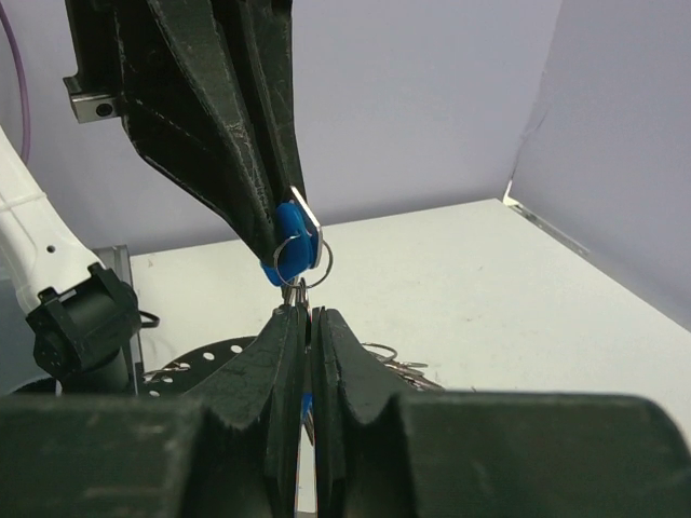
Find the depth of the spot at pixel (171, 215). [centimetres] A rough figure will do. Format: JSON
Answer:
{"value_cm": 71}
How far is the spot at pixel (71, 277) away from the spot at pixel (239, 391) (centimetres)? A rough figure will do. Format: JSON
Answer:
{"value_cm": 38}
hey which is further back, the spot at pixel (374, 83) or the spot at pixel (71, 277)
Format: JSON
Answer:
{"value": "spot at pixel (374, 83)"}
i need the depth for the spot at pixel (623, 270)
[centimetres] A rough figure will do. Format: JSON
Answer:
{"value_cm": 80}
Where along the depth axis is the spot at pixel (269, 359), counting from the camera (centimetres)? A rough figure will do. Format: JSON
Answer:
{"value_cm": 10}
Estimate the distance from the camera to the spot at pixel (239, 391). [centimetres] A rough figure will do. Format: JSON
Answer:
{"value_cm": 8}
